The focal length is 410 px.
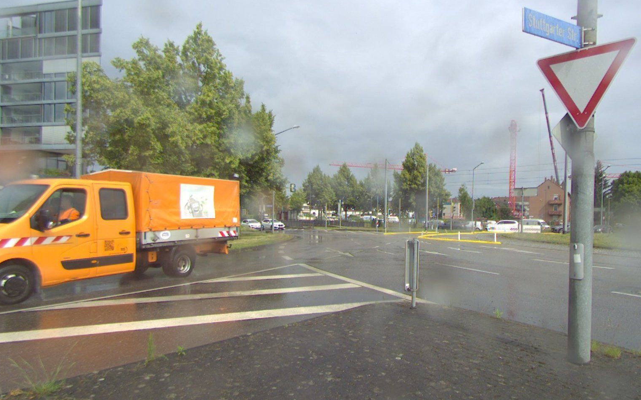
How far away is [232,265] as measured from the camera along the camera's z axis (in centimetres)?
1209

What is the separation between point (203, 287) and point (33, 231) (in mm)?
4249

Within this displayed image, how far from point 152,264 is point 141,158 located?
36.0ft

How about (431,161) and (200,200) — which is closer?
(200,200)

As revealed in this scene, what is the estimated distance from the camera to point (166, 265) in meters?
12.2

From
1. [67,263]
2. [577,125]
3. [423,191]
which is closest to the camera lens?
[577,125]

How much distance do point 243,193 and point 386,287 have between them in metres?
5.80

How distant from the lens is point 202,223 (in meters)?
11.0

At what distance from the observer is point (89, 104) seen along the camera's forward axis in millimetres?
18341

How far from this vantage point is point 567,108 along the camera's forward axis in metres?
3.96

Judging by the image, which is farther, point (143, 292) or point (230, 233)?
point (230, 233)

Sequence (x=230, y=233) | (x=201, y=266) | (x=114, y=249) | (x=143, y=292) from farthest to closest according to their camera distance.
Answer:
(x=230, y=233) → (x=201, y=266) → (x=143, y=292) → (x=114, y=249)

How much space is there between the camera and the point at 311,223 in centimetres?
5942

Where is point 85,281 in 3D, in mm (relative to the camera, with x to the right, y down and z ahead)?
(-4623, 1565, 8336)

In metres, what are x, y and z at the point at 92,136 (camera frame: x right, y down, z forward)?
(-9.10, -2.42, 17.13)

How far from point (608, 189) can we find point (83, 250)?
873cm

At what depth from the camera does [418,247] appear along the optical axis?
20.0 feet

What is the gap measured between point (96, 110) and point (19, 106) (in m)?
57.5

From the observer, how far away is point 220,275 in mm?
10225

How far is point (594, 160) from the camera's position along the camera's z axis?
3.77 metres

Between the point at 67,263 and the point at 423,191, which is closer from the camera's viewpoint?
the point at 67,263

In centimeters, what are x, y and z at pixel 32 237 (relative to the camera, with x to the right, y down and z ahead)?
(-513, 66, 765)

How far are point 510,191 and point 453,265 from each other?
28121mm
